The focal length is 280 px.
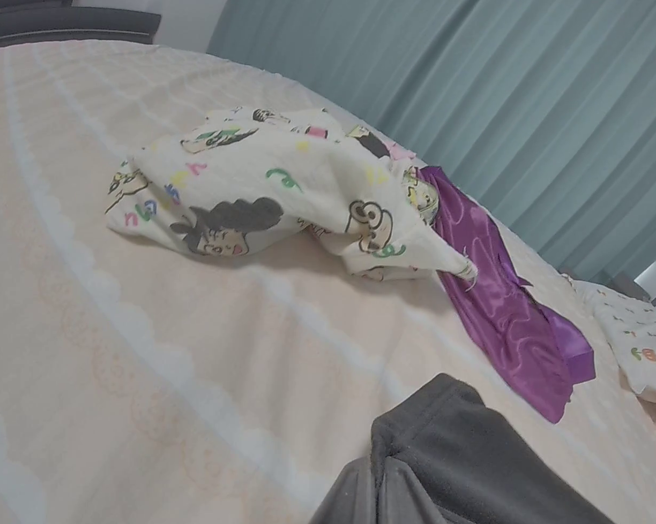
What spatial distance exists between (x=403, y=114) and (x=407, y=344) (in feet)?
5.04

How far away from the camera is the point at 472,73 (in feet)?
3.87

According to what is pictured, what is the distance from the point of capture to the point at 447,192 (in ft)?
1.12

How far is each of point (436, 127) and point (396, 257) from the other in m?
1.45

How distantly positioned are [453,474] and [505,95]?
161.1cm

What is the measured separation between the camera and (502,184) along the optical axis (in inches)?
49.54

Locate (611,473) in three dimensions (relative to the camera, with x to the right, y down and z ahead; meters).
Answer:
(0.306, 0.217, 0.144)

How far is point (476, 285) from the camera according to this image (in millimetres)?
253

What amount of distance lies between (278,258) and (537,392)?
246 mm

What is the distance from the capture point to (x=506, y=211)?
1.28m

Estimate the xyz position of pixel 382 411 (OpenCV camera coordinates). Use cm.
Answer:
(2.7, 7.8, 13.0)

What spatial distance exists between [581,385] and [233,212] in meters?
0.45

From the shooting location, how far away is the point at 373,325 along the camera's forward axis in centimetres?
18.1

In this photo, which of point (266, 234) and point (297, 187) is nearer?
point (297, 187)

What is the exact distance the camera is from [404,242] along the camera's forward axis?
18.2 cm

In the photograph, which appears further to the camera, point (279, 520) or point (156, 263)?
point (156, 263)

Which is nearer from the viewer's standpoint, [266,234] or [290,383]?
[290,383]

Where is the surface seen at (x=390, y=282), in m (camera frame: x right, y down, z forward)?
(0.053, 0.017, 0.233)

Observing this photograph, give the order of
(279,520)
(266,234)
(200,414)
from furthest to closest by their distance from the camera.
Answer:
(266,234) > (200,414) > (279,520)

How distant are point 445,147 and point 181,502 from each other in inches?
62.90

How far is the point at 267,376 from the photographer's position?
0.405 feet

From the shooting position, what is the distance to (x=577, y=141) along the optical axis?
100.0 cm

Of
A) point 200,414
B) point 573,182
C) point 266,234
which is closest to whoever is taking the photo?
point 200,414
